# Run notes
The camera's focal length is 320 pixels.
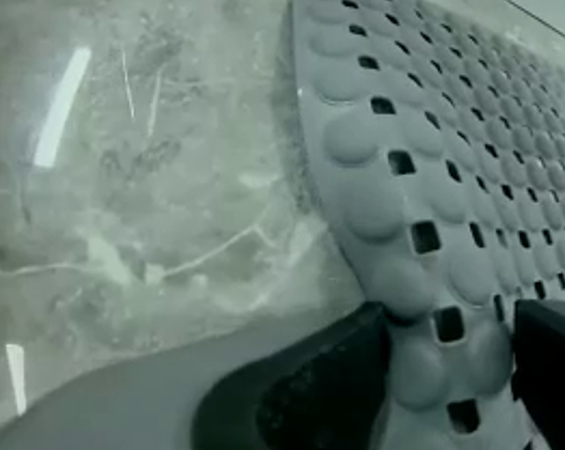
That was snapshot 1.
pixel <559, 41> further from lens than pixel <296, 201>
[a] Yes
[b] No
a
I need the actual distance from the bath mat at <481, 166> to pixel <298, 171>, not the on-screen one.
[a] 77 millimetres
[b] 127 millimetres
a
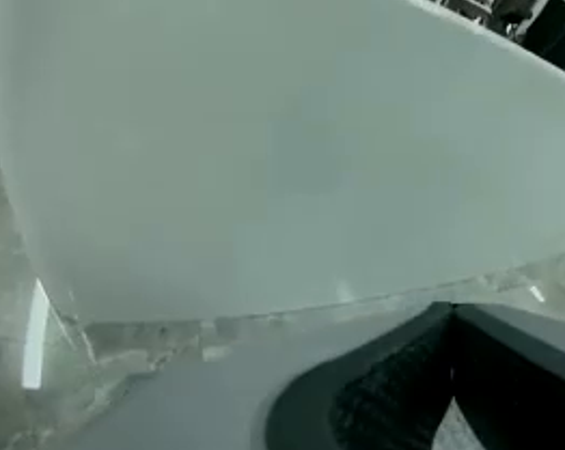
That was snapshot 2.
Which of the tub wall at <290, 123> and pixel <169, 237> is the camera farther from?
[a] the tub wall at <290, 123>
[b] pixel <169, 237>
b
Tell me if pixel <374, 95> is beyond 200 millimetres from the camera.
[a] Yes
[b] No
a
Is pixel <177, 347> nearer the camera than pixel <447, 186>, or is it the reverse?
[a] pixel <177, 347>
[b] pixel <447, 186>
b
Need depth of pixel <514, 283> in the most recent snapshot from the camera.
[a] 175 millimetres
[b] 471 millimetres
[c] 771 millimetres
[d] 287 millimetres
c
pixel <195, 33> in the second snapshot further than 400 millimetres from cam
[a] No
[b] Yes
a
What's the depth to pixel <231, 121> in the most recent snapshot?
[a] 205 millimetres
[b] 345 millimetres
b
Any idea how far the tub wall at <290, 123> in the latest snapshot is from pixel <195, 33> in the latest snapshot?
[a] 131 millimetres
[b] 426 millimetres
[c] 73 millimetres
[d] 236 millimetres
a
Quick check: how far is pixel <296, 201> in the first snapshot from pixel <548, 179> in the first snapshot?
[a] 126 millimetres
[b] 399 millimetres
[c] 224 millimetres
a
